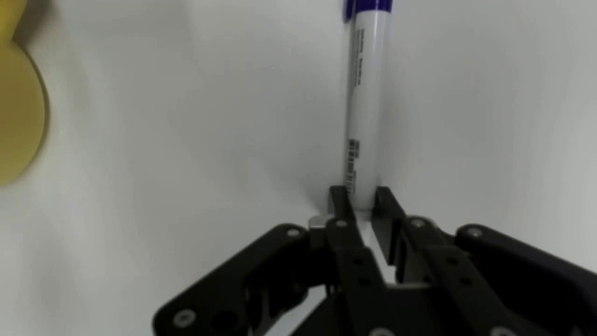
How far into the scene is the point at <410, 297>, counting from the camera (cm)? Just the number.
9.3
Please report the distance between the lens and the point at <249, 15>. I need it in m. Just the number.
0.156
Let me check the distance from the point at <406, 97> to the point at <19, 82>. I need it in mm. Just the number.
170
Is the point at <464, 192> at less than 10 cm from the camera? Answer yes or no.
No
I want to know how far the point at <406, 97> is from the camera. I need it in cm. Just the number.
16.4
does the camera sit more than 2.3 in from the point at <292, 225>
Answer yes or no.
Yes
